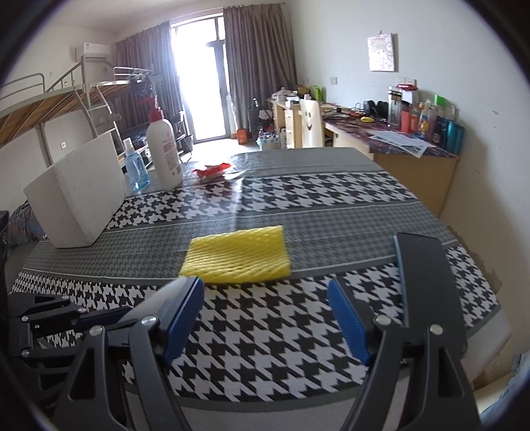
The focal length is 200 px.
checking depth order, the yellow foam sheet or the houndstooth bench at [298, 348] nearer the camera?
It's the houndstooth bench.
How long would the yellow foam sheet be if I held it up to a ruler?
Maybe 108 mm.
